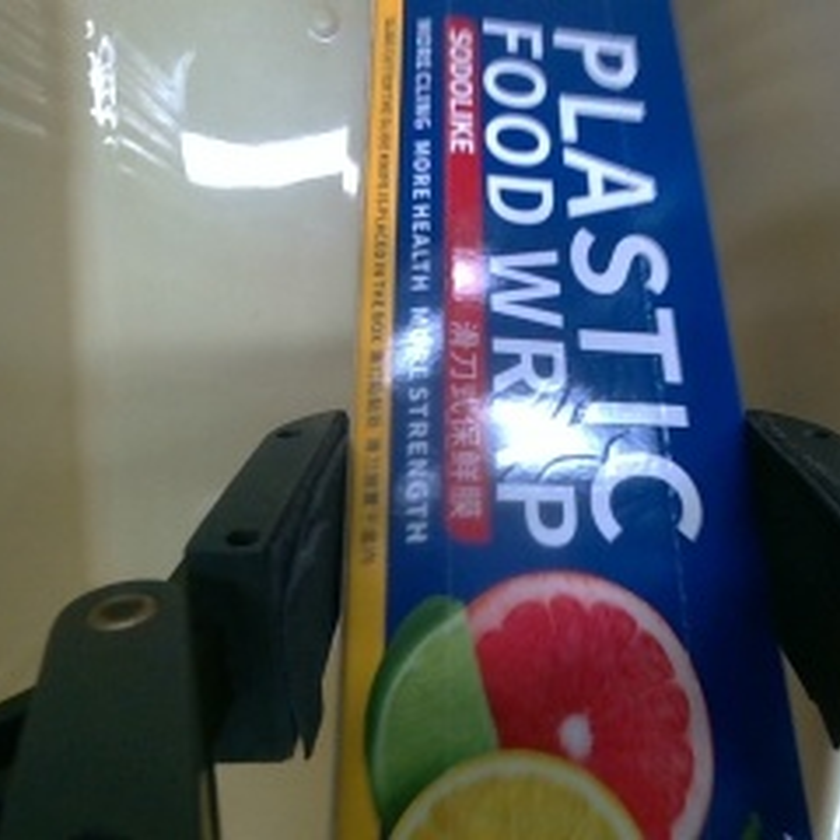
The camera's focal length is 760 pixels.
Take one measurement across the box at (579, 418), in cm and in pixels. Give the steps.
True span ≈ 4.7 cm
Opposite edges: (355, 418), (740, 418)
Apparent span = 740 - 355 = 385 px
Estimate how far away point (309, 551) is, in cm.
7.7
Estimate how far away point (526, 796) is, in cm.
7.4
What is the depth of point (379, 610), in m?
0.080
